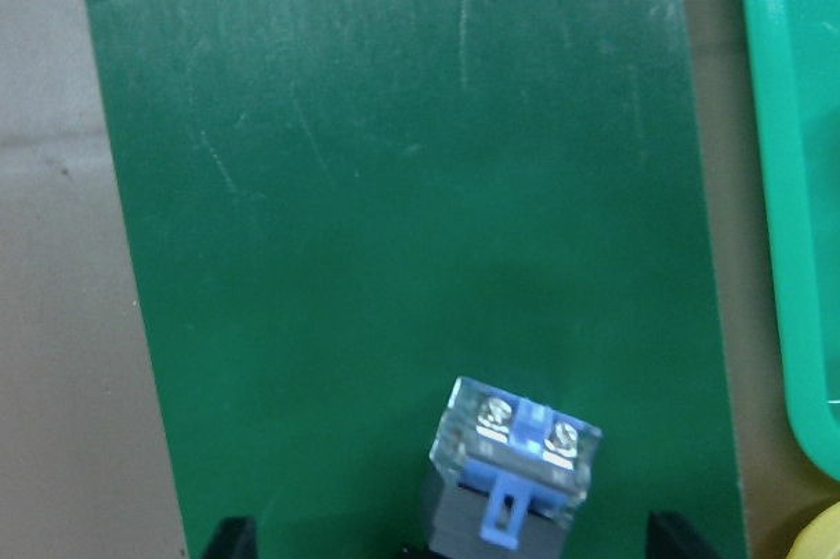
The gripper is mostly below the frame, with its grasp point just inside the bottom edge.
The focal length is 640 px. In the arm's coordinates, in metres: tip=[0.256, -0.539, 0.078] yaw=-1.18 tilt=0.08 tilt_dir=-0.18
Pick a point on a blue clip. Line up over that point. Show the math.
Blue clip: pixel (511, 486)
Going straight down, the gripper lands at: (449, 533)
Error right in the picture ≈ 0.012 m
Error up in the picture ≈ 0.017 m
Picture right, in the arm's axes = (cos(yaw), sin(yaw)) = (cos(-1.18), sin(-1.18)) = (0.381, -0.925)
Picture up, in the arm's axes = (-sin(yaw), cos(yaw)) = (0.925, 0.381)
Move = error right · picture right + error up · picture up = 0.012 · (0.381, -0.925) + 0.017 · (0.925, 0.381) = (0.020, -0.005) m
New position = tip + move = (0.256, -0.539) + (0.020, -0.005) = (0.276, -0.544) m
Length of the move = √(0.020² + (-0.005)²) = 0.021 m
Lined up before moving (within 0.02 m)? 0.021 ≥ 0.02, so no
